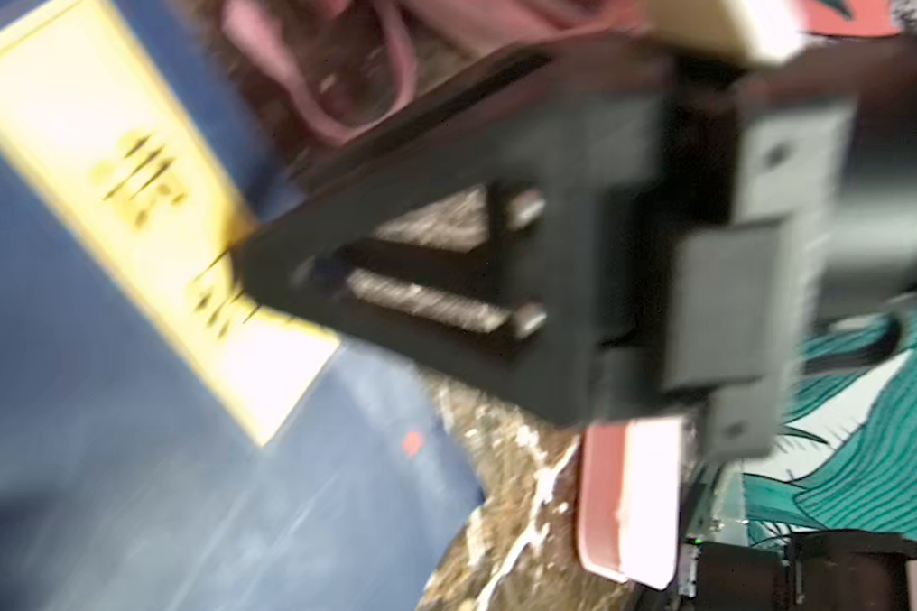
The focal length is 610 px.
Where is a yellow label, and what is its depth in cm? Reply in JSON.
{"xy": [61, 87], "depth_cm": 11.7}
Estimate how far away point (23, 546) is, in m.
0.113
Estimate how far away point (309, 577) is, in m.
0.170
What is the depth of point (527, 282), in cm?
11.8
